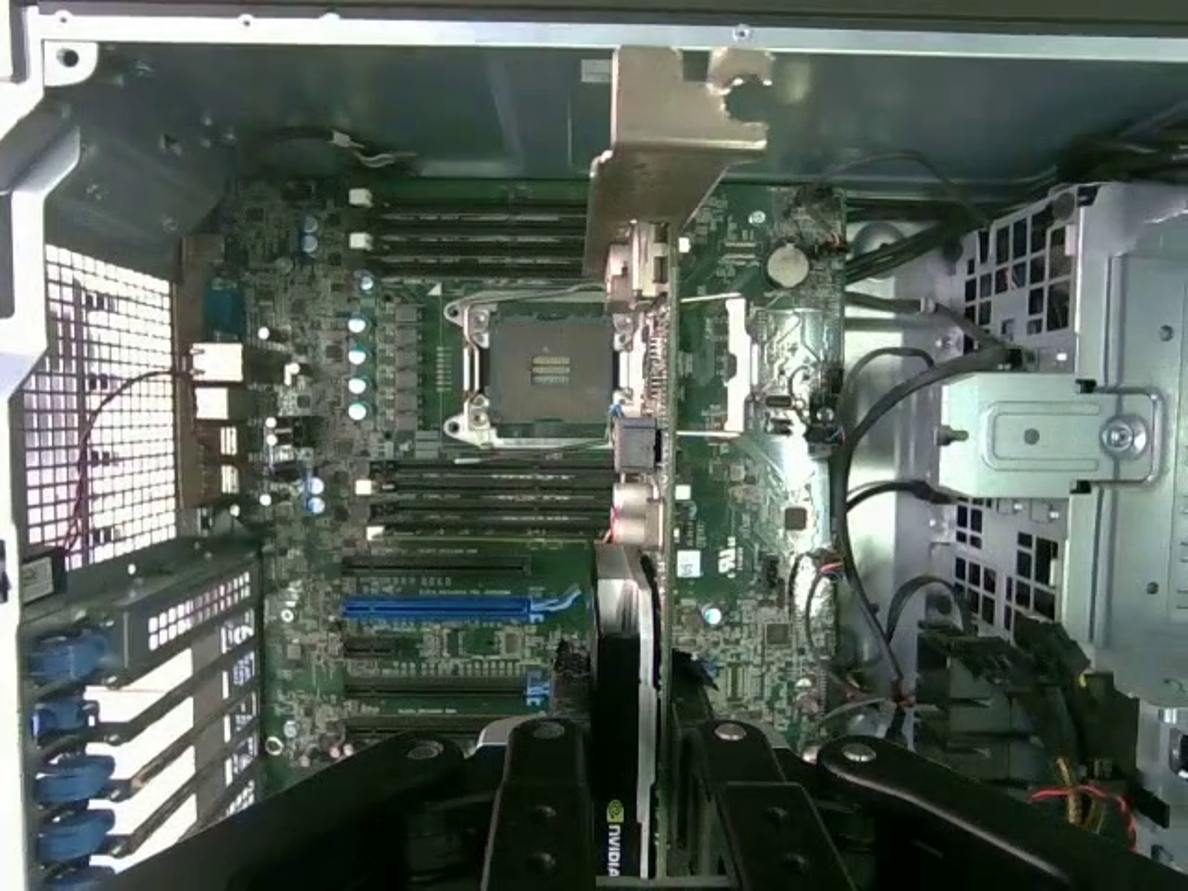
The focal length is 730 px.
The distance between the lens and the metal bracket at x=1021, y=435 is 11 inches.
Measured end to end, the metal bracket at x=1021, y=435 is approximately 4 inches.
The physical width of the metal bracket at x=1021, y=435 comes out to 2 inches.
